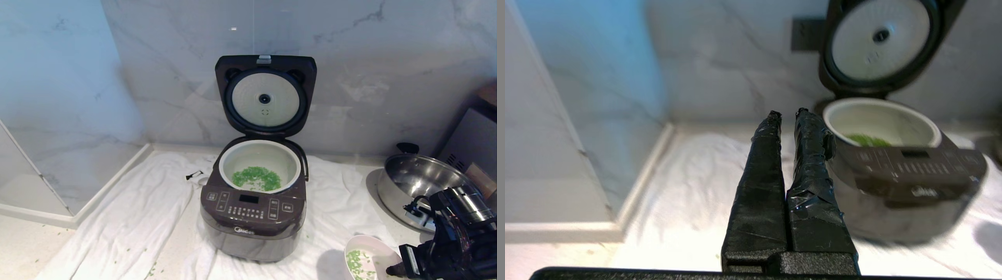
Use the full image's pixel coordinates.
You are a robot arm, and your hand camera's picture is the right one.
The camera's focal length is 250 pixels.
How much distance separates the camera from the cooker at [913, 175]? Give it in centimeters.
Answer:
39 cm.
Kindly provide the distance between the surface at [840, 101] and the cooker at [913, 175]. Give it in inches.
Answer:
12 in.
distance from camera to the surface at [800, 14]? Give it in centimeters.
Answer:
67 cm.
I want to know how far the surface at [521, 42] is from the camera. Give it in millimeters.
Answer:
318 mm.
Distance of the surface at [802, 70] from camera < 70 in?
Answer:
Yes.
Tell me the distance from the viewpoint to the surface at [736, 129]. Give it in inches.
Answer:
34 in.
